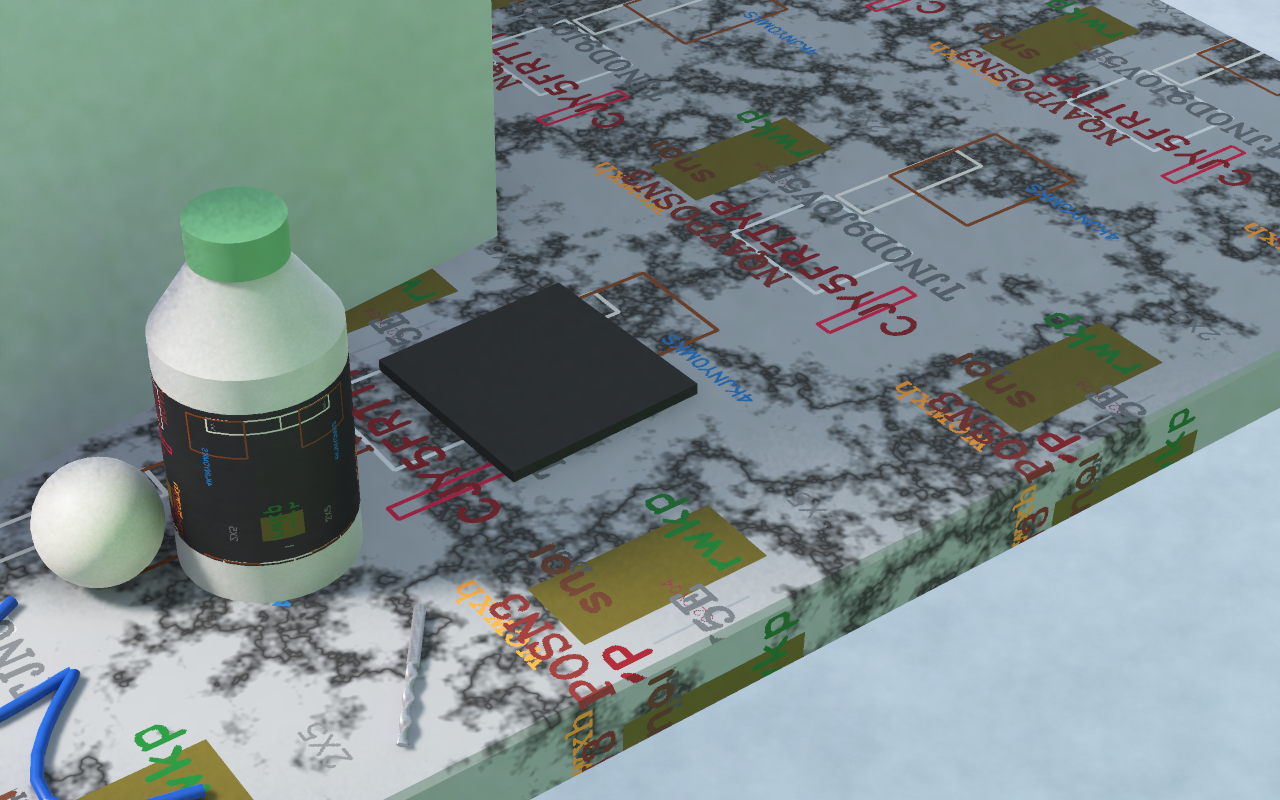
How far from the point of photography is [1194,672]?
1.916 metres

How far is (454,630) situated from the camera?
25.91 inches

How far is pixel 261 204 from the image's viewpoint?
621 millimetres

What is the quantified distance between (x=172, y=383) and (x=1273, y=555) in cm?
160.0

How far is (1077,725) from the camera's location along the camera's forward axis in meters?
1.862

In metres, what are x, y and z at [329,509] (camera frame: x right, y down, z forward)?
(-0.093, 0.033, 0.658)

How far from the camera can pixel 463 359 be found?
0.761 metres

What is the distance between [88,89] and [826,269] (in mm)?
286

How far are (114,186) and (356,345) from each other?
0.117 m

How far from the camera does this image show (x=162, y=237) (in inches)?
28.07

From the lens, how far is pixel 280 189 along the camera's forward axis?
741 millimetres

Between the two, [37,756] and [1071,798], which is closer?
[37,756]

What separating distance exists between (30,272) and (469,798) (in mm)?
216

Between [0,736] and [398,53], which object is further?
[398,53]

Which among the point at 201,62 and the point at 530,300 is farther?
the point at 530,300

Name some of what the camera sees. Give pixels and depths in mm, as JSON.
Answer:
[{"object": "tile", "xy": [537, 380], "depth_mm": 752}, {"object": "bottle", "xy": [254, 406], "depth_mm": 622}]

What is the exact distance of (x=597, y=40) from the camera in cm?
96.0

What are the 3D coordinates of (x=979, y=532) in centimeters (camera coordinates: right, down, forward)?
(11.2, 4.4, 71.8)
